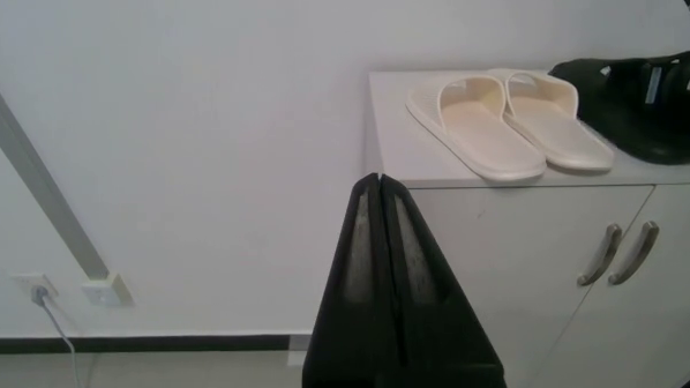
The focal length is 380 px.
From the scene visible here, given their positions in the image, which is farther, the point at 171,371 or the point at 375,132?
the point at 171,371

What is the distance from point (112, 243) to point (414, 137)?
0.581 m

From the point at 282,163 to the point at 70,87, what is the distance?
0.289m

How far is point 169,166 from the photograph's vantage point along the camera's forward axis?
0.564m

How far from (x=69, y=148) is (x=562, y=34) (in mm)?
695

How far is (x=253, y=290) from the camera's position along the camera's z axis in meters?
0.744

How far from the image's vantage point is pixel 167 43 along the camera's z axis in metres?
0.462

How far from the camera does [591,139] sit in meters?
0.316

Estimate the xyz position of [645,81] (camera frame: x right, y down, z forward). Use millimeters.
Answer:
(268, -100, 330)

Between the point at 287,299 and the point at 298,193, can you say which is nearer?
the point at 298,193

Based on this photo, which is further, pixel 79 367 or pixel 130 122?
pixel 79 367

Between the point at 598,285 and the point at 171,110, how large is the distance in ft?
1.832

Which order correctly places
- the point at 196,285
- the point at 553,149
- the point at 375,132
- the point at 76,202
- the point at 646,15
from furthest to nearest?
the point at 196,285 → the point at 76,202 → the point at 646,15 → the point at 375,132 → the point at 553,149

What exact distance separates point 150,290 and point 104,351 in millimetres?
265

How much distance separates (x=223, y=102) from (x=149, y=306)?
498mm

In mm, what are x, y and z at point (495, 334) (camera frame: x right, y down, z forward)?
(176, 165, 432)

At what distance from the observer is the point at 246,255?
681 mm

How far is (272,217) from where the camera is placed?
0.631 m

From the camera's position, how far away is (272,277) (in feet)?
2.364

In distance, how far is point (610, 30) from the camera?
0.481 metres

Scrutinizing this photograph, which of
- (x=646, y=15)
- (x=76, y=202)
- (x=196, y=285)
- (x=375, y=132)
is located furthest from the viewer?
(x=196, y=285)

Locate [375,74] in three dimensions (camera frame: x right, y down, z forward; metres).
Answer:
(0.038, -0.150, 0.474)

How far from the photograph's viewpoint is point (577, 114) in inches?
14.36
